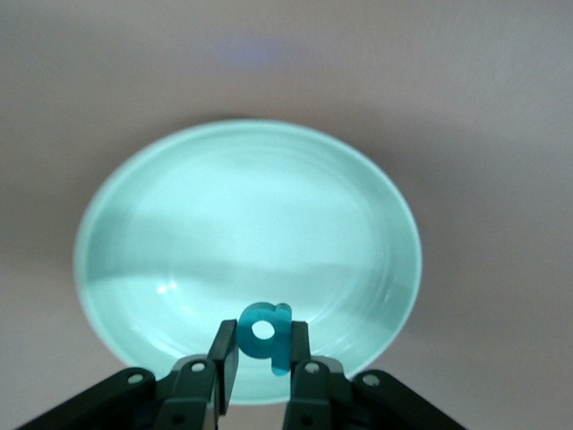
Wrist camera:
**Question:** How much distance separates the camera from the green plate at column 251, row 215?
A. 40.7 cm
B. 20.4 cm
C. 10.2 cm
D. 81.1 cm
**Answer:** B

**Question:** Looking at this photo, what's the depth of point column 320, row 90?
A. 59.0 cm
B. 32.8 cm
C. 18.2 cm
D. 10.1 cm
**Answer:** C

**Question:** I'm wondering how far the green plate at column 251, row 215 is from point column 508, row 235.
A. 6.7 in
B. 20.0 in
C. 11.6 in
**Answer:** A

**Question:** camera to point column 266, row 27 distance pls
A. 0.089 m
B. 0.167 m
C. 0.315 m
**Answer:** B

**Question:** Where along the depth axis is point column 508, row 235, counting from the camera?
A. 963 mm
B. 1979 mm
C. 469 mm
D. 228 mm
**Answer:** D

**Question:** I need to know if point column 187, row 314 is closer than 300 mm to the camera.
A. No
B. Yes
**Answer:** B

